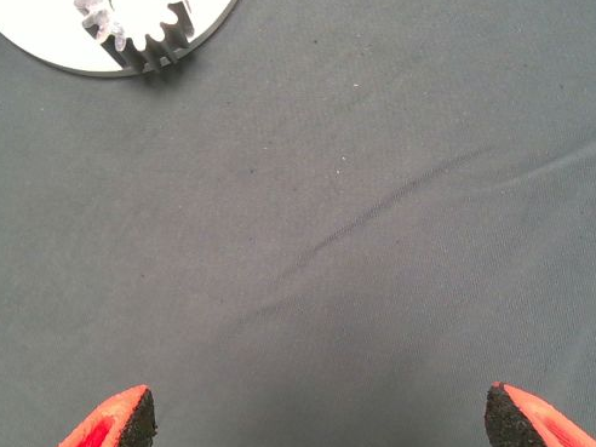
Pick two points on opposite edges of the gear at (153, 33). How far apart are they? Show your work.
True size ~ 4.3 cm
Opposite edges: (90, 33), (193, 33)
Apparent size = 193 - 90 = 103 px
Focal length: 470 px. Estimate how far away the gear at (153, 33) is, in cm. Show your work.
Distance = focal length * true size / apparent size = 470 * 4.3 / 103 = 19.6 cm
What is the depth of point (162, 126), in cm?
21.5
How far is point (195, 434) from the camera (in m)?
0.232
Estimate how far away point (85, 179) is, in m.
0.218
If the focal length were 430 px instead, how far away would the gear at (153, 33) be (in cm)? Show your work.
Distance = focal length * true size / apparent size = 430 * 4.3 / 103 = 18.0 cm
